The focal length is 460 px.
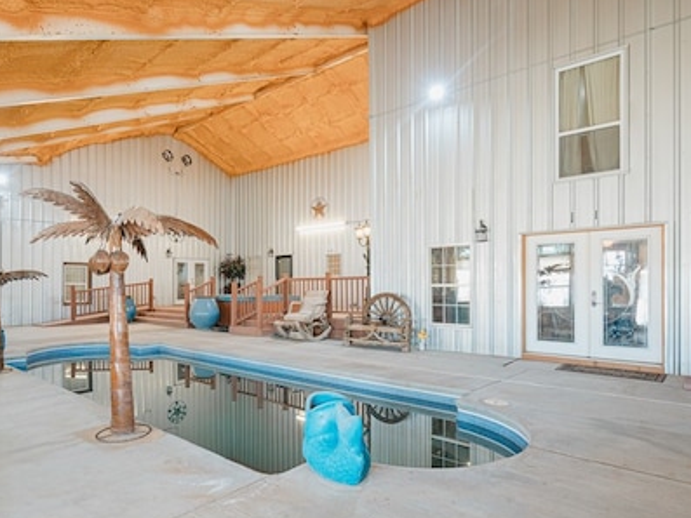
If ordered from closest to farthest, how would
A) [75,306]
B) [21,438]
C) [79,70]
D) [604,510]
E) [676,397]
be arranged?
1. [604,510]
2. [21,438]
3. [676,397]
4. [79,70]
5. [75,306]

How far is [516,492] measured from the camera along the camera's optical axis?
2598 millimetres

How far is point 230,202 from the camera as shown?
1821cm

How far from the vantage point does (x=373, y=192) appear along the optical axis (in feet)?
30.6

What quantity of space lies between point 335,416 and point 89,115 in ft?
28.6

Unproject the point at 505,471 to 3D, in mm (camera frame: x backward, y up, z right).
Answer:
(-2886, -1317, 957)

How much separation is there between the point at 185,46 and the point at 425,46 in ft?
14.1

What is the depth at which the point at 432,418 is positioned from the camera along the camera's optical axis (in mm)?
4811

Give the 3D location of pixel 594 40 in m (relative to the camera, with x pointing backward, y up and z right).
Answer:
(-7.23, 2.96, 3.33)

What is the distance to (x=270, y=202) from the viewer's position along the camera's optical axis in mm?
16902

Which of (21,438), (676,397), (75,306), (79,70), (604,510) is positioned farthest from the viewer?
(75,306)

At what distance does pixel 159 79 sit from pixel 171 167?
9.62 meters

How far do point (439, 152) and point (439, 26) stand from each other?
216 centimetres

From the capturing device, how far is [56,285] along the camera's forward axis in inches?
518

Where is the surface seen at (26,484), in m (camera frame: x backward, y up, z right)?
(-2.37, -1.33, -1.89)

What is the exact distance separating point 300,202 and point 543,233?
9.90 metres

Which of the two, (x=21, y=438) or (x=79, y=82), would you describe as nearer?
(x=21, y=438)

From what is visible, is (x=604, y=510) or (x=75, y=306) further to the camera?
(x=75, y=306)

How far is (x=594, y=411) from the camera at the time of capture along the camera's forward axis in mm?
4366

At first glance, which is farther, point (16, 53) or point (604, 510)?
point (16, 53)

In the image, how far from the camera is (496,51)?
26.5 feet

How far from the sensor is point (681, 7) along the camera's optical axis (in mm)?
6642

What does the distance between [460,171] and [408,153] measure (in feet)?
3.64
